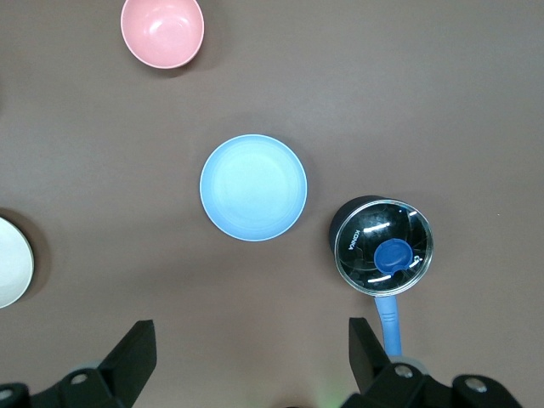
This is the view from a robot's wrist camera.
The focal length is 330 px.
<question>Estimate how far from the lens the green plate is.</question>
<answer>I can't find the green plate in this picture.</answer>
